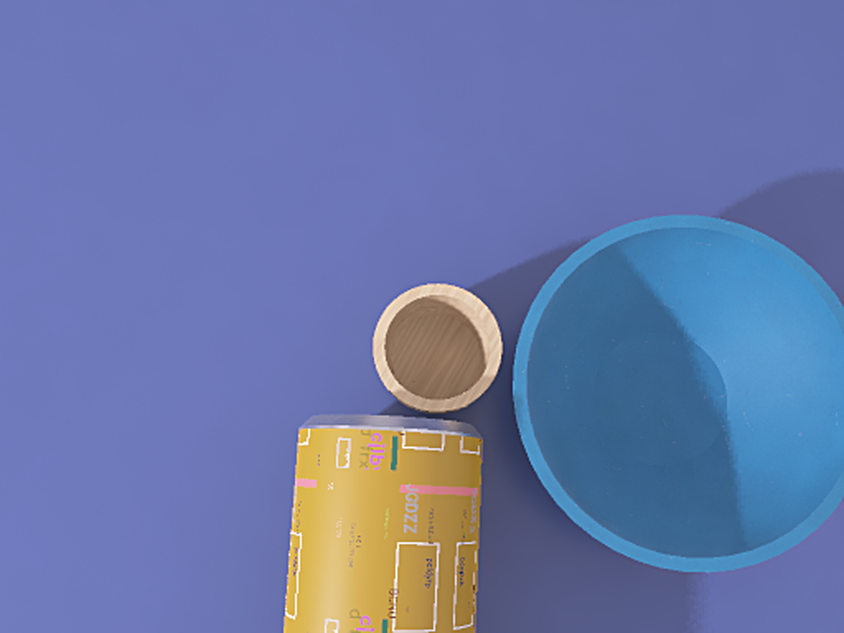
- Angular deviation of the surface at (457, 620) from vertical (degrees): 37
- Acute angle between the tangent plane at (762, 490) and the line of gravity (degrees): 39
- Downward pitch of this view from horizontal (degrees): 80
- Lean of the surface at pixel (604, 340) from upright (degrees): 51
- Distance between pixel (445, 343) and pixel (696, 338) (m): 0.101
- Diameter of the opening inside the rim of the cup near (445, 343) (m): 0.039
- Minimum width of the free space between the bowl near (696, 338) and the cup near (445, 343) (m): 0.006
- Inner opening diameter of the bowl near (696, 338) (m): 0.117
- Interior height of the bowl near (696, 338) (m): 0.042
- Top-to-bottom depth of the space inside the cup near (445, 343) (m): 0.029
